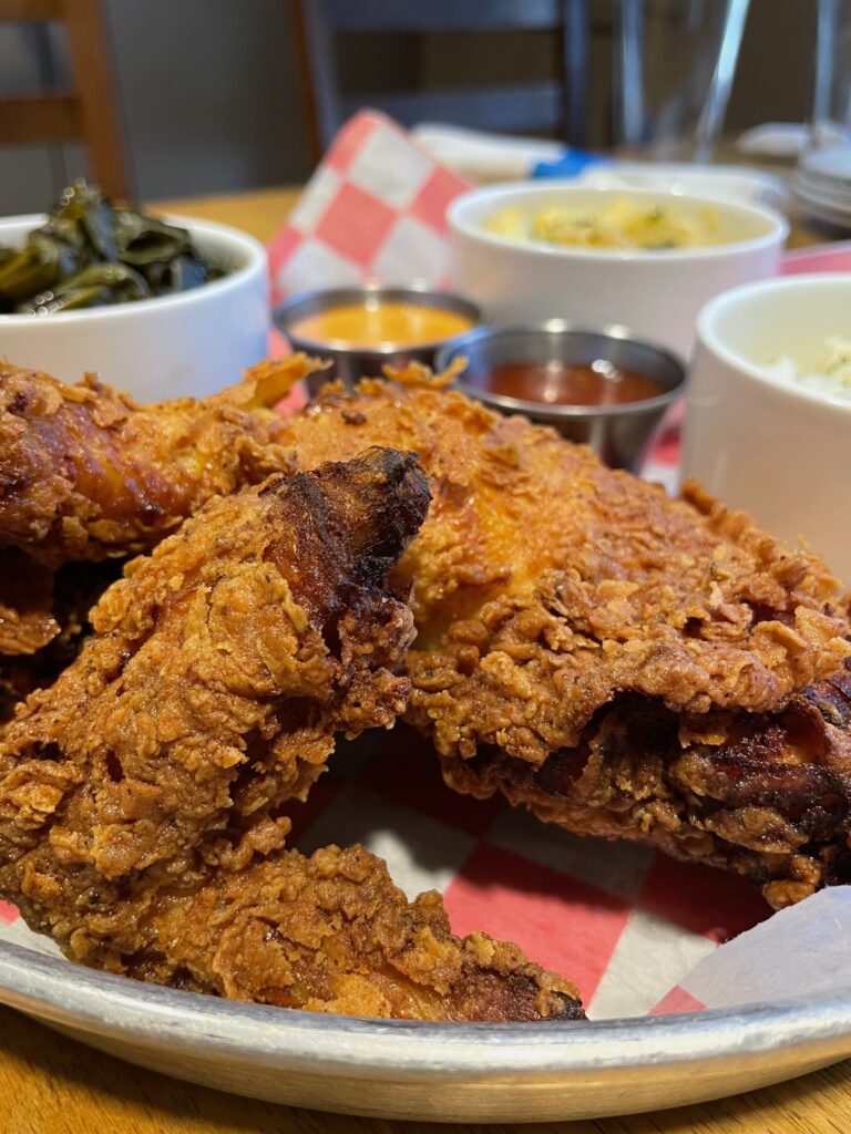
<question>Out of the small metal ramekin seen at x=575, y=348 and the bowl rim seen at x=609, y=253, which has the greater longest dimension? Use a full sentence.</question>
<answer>Of the two objects, the small metal ramekin seen at x=575, y=348 and the bowl rim seen at x=609, y=253, the larger is the bowl rim.</answer>
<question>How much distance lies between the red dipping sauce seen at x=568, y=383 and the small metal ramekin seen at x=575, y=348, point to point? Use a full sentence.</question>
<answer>Between the red dipping sauce seen at x=568, y=383 and the small metal ramekin seen at x=575, y=348, the distance is 1.6 cm.</answer>
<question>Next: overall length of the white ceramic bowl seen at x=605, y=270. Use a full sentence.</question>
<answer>The length of the white ceramic bowl seen at x=605, y=270 is about 9.7 cm.</answer>
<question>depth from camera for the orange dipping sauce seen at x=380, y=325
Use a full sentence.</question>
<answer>The orange dipping sauce seen at x=380, y=325 lies at roughly 46.1 cm from the camera.</answer>
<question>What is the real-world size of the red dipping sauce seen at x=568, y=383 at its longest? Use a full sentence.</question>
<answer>The estimated length of the red dipping sauce seen at x=568, y=383 is 5.7 cm.</answer>
